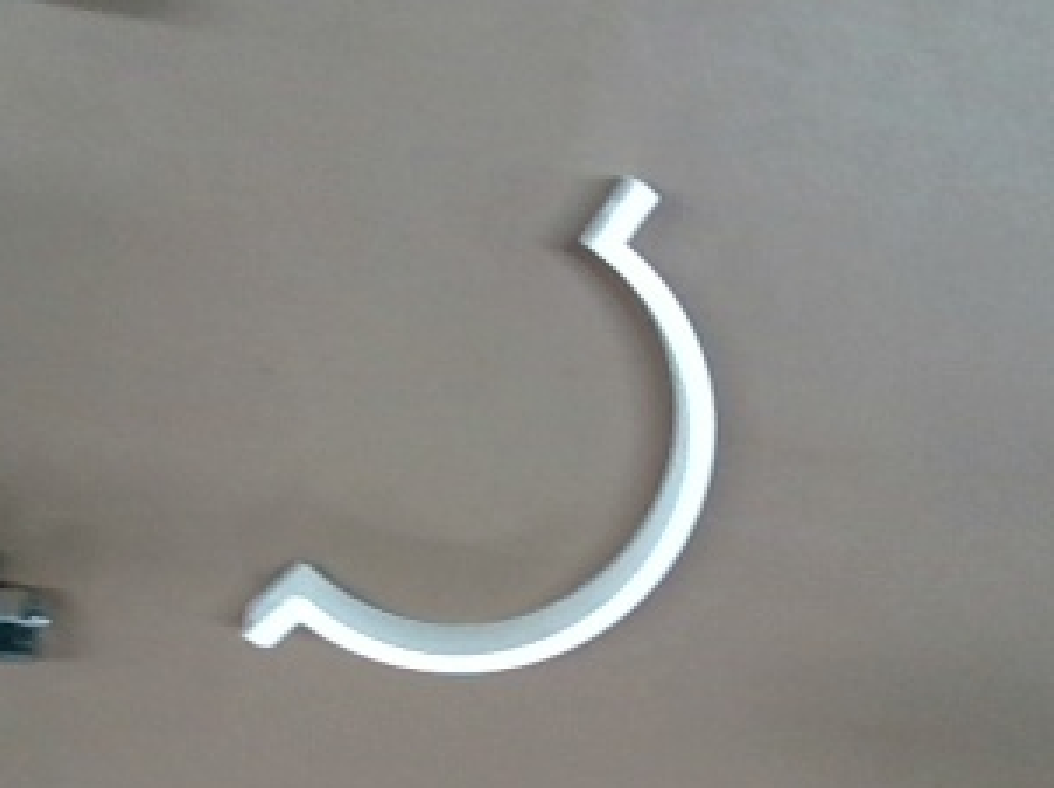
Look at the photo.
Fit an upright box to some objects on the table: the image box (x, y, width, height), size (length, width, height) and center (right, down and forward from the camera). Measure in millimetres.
white curved plastic part: [242, 179, 476, 497], [192, 98, 16], [3, 34, 453] mm

